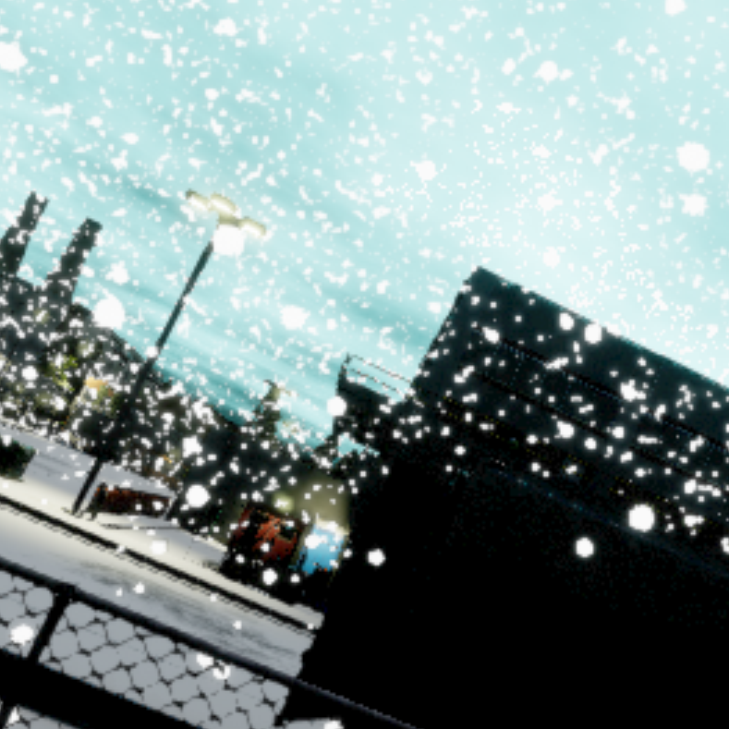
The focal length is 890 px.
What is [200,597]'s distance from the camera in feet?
73.2

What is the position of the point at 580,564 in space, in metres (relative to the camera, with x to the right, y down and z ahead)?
(1.70, 1.58, 6.61)

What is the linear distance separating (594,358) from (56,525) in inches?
882

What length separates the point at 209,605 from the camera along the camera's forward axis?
21.5 meters

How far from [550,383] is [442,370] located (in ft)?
15.4

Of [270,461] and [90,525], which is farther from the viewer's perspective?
[270,461]

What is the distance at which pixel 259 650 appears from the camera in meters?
18.0

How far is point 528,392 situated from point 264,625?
18.1 meters

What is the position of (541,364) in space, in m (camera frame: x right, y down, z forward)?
(7.66, 0.22, 36.86)

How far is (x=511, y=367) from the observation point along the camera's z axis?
36852 millimetres

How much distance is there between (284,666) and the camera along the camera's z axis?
1729cm

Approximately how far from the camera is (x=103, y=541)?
23779mm

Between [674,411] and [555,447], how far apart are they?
5.55 m

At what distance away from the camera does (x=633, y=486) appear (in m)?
32.6

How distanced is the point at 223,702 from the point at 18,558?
764cm

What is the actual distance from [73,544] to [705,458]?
2585cm

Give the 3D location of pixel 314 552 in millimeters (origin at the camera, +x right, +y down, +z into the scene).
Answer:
(-2056, 8941, 40896)

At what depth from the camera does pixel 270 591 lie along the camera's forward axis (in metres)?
27.1

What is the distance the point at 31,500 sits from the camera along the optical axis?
2570 cm
